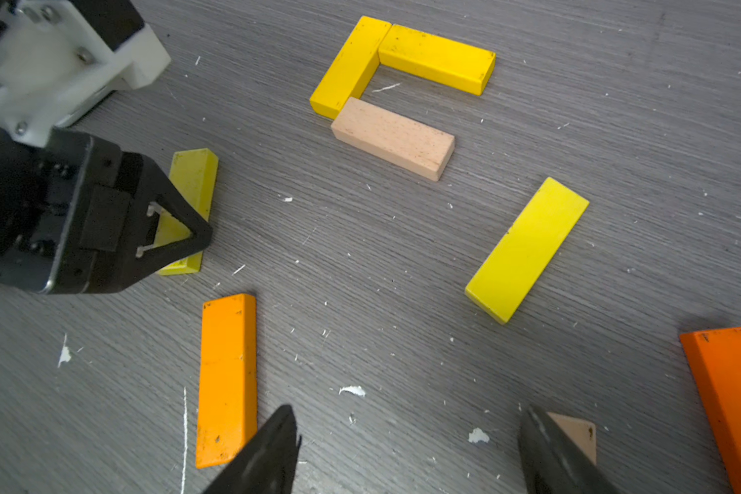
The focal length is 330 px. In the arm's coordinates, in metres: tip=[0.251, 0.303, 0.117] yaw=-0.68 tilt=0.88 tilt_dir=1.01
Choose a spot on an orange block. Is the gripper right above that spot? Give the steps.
Orange block: at (229, 317)
Spot straight below the gripper: (444, 402)
Gap right in the image ≈ -0.132 m
Gap up in the image ≈ 0.044 m
Image right, in the arm's axes = (cos(yaw), sin(yaw)) = (cos(-0.68), sin(-0.68)) = (0.778, -0.629)
Image up, in the arm's axes = (-sin(yaw), cos(yaw)) = (0.629, 0.778)
Move = gap right × image right + gap up × image up = -0.132 × (0.778, -0.629) + 0.044 × (0.629, 0.778) = (-0.075, 0.117) m
Goal = tip + move = (0.251, 0.303) + (-0.075, 0.117) = (0.176, 0.420) m
Length of the move = √((-0.075)² + 0.117²) = 0.139 m
Lined up (within 0.02 m)? 0.139 ≥ 0.02, so no
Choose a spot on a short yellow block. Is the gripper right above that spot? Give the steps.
Short yellow block: at (439, 60)
Spot straight below the gripper: (444, 402)
Gap right in the image ≈ 0.005 m
Gap up in the image ≈ 0.225 m
Image right, in the arm's axes = (cos(yaw), sin(yaw)) = (cos(-0.68), sin(-0.68)) = (0.778, -0.629)
Image up, in the arm's axes = (-sin(yaw), cos(yaw)) = (0.629, 0.778)
Move = gap right × image right + gap up × image up = 0.005 × (0.778, -0.629) + 0.225 × (0.629, 0.778) = (0.145, 0.172) m
Goal = tip + move = (0.251, 0.303) + (0.145, 0.172) = (0.396, 0.475) m
Length of the move = √(0.145² + 0.172²) = 0.225 m
Lined up (within 0.02 m)? 0.225 ≥ 0.02, so no
